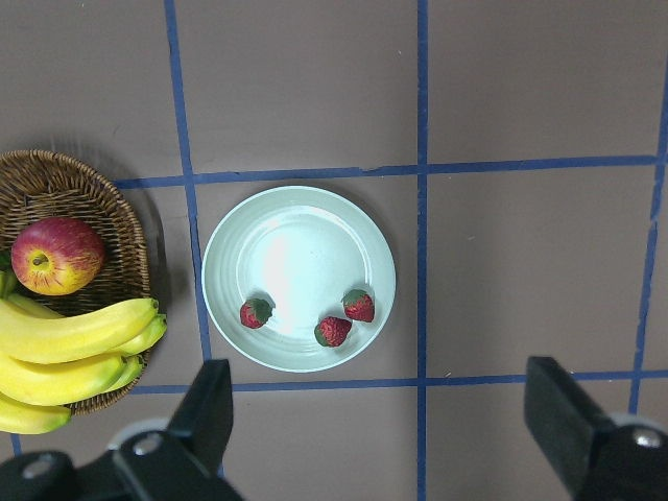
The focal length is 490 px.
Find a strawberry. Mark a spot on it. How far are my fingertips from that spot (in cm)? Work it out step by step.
Where the fingertips would meet: at (377, 367), depth: about 15.9 cm
Strawberry: at (332, 329), depth: about 50.3 cm
Ahead = object depth - fingertip depth = 50.3 - 15.9 = 34.4 cm
Right of the fingertips: about -2.2 cm
Down from the fingertips: about 4.4 cm
Straight-line distance = sqrt(ahead^2 + right^2 + down^2) = sqrt(34.4^2 + (-2.2)^2 + 4.4^2) = 34.7 cm
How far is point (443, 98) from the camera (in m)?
0.476
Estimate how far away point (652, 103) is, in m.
0.474
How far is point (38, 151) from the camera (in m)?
0.456
